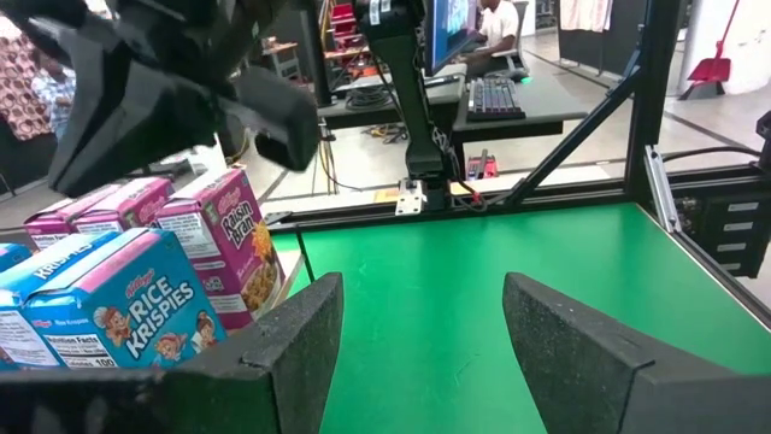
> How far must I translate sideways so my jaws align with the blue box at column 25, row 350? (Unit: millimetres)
I'd say 218mm left.
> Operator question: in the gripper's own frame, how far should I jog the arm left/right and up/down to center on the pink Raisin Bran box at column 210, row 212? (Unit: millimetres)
Move 143mm left and 37mm down.
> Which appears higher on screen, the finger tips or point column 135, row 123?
Point column 135, row 123 is higher in the image.
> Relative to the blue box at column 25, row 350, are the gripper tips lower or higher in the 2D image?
The gripper tips are higher in the 2D image.
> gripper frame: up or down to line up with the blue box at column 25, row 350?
You'd move down.
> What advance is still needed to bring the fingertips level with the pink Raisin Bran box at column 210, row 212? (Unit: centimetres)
17.6cm ahead.
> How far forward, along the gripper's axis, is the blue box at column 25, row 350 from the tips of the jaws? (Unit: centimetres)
It's 8.5cm.
